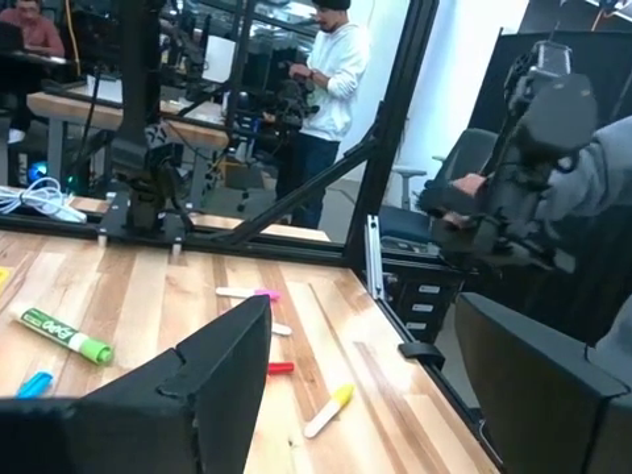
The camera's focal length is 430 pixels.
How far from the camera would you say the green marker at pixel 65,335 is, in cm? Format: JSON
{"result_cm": 41.9}
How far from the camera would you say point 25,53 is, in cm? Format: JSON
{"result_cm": 343.5}
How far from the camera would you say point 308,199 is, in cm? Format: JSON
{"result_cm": 72.0}
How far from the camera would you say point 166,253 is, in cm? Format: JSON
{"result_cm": 66.6}
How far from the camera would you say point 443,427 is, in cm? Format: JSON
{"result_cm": 43.6}
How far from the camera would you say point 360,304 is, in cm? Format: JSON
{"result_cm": 65.7}
